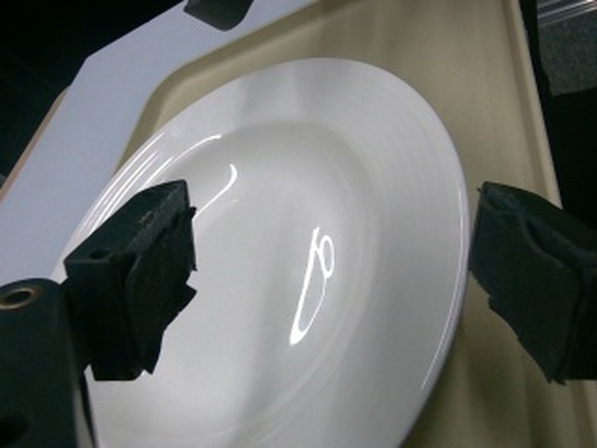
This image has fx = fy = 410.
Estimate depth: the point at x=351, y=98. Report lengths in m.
0.168 meters, roughly.
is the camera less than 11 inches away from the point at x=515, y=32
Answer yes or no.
Yes.
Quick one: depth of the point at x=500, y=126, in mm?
I'd estimate 160 millimeters.
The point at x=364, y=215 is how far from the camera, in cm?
Around 15.8 centimeters.
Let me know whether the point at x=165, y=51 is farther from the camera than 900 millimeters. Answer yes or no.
No.
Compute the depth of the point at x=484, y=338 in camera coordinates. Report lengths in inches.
Roughly 4.9 inches.
